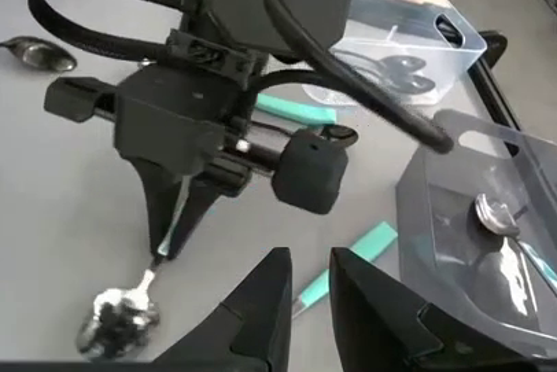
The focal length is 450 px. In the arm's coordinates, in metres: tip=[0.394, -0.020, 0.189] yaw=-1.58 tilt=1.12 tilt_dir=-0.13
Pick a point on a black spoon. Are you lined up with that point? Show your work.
Black spoon: pixel (34, 51)
Spot straight below the gripper: below the image
Error right in the image ~ -0.191 m
Error up in the image ~ 0.296 m
Image right, in the arm's axes = (cos(yaw), sin(yaw)) = (cos(-1.58), sin(-1.58)) = (-0.009, -1.000)
Image up, in the arm's axes = (-sin(yaw), cos(yaw)) = (1.000, -0.009)
Move = error right * image right + error up * image up = -0.191 * (-0.009, -1.000) + 0.296 * (1.000, -0.009) = (0.298, 0.188) m
New position = tip + move = (0.394, -0.020) + (0.298, 0.188) = (0.692, 0.168) m
Distance to move = sqrt(0.298**2 + 0.188**2) = 0.352 m
Lined up (within 0.02 m)? 0.352 >= 0.02, so no
